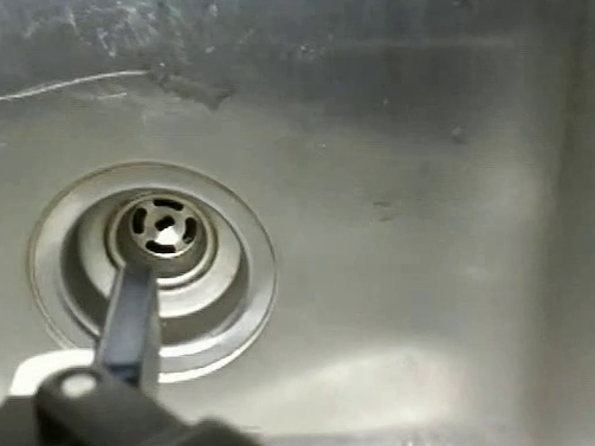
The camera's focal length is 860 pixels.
sensor-to-spot at pixel 79,148 distance (centimeters) = 36
camera depth of the spot at pixel 142,159 (centimeters) = 37
distance from camera to the spot at pixel 199,262 (centimeters) = 41
